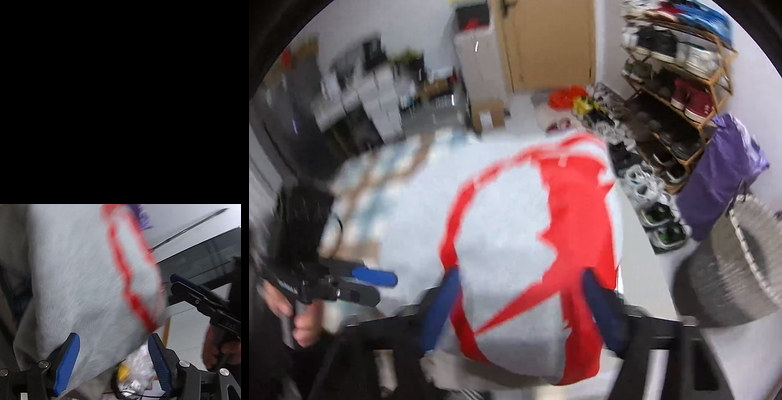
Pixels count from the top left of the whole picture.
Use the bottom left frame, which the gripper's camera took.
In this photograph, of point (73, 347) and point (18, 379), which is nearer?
point (18, 379)

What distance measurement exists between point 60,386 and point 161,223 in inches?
48.85

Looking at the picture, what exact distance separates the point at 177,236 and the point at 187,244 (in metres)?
0.11

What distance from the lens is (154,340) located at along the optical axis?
105 millimetres

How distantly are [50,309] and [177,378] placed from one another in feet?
0.29

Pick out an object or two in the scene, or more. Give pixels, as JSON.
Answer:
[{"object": "folded grey sweatshirt", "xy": [78, 281]}]

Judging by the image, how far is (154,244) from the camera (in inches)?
45.33

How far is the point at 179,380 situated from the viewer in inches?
2.51

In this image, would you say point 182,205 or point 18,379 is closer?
point 18,379

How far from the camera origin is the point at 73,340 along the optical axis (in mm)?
96

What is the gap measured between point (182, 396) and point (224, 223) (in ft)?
4.33

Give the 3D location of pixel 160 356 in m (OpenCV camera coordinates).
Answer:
(0.026, 0.035, 0.085)

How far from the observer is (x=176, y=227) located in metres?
1.01

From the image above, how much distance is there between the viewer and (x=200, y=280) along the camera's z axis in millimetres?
1808

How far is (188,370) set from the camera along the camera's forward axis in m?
0.07

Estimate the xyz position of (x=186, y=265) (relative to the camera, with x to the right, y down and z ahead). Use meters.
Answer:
(0.888, -0.485, 1.766)

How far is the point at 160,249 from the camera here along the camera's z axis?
1167 millimetres
